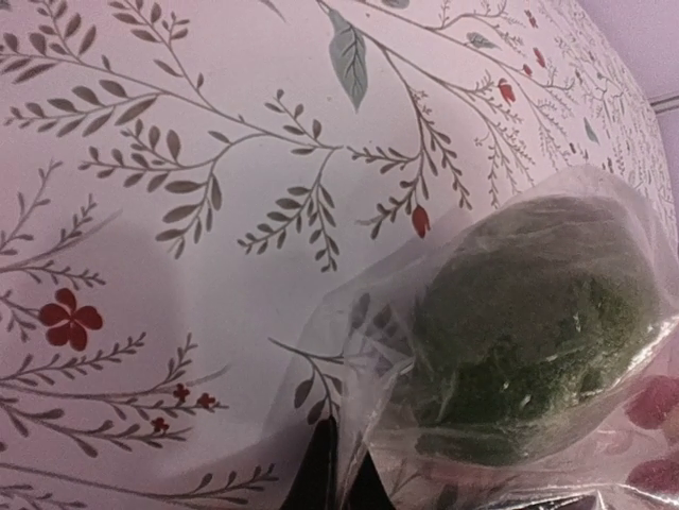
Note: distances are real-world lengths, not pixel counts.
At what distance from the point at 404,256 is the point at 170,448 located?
0.293 feet

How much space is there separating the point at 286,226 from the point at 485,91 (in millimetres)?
121

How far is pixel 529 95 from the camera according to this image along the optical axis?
17.5 centimetres

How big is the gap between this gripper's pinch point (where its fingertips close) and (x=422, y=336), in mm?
38

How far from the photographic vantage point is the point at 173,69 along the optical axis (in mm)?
83

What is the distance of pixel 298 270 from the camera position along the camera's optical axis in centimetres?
9.7

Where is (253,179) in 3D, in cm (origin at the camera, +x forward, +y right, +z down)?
(9.2, -2.2, -1.9)

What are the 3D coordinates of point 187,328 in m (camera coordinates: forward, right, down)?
(0.081, -0.036, 0.019)

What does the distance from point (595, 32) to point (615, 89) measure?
83mm

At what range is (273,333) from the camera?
0.300 feet

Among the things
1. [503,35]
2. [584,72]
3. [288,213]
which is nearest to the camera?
[288,213]

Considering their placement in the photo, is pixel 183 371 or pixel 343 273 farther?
pixel 343 273

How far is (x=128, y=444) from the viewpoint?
0.07m

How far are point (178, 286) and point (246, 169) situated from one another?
0.04 m

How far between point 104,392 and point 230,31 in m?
0.10

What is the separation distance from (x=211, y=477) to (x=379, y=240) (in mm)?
84

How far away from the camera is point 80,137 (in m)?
0.07

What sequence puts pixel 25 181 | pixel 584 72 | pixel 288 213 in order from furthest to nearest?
pixel 584 72 > pixel 288 213 > pixel 25 181

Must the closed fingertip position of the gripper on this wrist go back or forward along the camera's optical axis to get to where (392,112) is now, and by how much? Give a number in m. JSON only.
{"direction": "forward", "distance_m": 0.025}

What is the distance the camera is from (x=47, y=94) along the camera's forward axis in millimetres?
65

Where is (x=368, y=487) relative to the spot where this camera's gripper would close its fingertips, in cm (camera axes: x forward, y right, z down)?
(-3.2, 0.6, -0.4)

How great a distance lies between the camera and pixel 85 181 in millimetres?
70

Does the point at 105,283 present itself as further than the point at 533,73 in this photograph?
No

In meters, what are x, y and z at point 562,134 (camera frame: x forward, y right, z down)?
(0.193, 0.145, -0.074)

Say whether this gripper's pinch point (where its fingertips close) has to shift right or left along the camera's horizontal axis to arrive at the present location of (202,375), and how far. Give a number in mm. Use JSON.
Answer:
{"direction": "left", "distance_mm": 33}

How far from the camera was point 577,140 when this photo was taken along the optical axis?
20.7 centimetres
